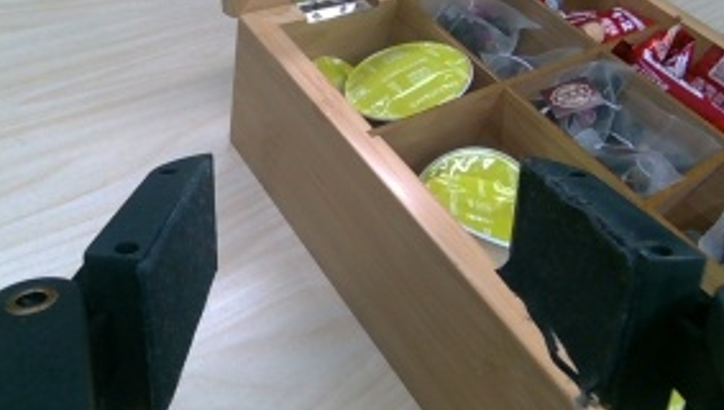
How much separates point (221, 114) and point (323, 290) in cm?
11.4

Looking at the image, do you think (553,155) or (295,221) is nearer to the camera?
(553,155)

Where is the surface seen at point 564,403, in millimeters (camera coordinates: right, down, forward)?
(52, 51, 150)

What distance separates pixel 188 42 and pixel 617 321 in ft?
0.978

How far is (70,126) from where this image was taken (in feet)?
0.849

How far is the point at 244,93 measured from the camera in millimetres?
243

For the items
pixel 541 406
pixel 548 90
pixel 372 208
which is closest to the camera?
pixel 541 406

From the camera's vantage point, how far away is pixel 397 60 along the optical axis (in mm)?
239

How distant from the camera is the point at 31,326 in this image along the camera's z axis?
0.060 m

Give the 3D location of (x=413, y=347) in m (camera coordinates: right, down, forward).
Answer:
(0.018, 0.050, 0.203)

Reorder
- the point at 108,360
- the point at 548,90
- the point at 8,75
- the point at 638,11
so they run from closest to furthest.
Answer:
the point at 108,360 → the point at 548,90 → the point at 8,75 → the point at 638,11

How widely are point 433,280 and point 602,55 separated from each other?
0.499 feet

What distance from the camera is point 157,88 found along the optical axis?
0.288 metres

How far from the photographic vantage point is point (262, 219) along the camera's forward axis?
25.1 centimetres

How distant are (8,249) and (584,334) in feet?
0.715

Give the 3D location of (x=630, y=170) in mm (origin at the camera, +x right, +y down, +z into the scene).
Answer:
(100, -13, 215)

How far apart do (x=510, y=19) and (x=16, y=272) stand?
0.252 meters

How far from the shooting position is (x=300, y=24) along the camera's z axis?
0.753 ft

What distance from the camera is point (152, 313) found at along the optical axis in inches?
2.74

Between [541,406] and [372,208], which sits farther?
[372,208]

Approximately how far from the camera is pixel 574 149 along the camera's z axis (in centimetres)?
21.3

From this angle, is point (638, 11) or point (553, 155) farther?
point (638, 11)

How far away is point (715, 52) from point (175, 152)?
0.895 ft
